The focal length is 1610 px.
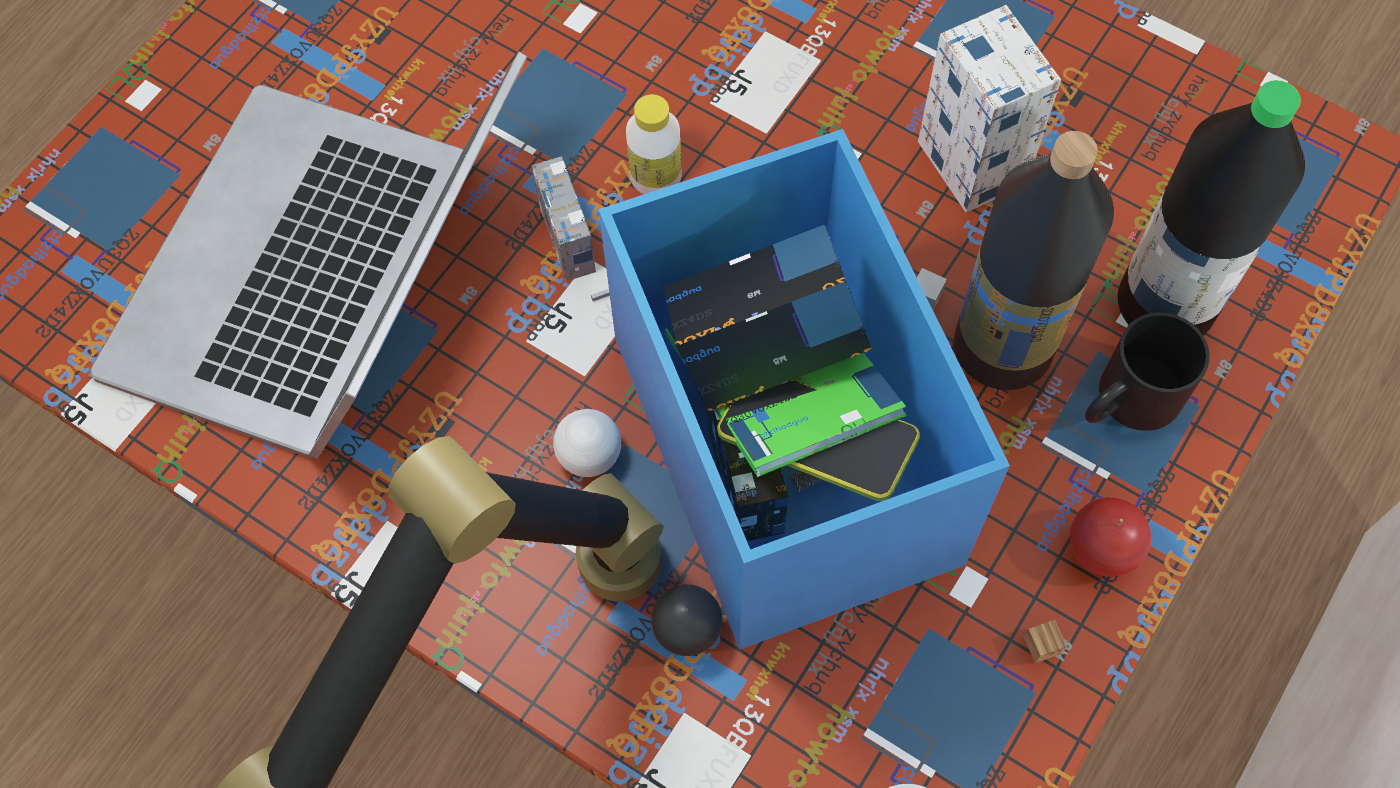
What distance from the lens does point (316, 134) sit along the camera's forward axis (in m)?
1.50

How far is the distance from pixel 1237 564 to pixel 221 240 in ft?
4.45

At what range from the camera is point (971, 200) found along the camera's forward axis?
1450 millimetres

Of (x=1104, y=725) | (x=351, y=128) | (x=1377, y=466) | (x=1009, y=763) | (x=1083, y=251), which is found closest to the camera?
(x=1083, y=251)

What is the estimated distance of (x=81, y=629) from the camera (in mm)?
2082

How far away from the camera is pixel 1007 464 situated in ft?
3.71

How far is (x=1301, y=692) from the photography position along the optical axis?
1.93 meters

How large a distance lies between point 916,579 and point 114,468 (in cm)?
129.5

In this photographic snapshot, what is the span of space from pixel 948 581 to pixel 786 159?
371 millimetres

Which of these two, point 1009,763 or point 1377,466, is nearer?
point 1009,763

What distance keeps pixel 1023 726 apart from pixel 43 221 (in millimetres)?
974

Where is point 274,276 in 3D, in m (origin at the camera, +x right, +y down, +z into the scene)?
(-0.378, -0.104, 1.434)

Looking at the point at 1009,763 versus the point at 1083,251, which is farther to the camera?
the point at 1009,763

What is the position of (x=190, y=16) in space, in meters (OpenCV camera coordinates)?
(-0.495, -0.367, 1.567)

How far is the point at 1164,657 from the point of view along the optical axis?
2.05 meters

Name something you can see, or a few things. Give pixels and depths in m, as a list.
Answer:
- box (564,218): 1.391 m
- laptop (288,268): 1.436 m

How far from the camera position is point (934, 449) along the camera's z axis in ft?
4.18

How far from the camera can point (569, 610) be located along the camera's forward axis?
1317 mm
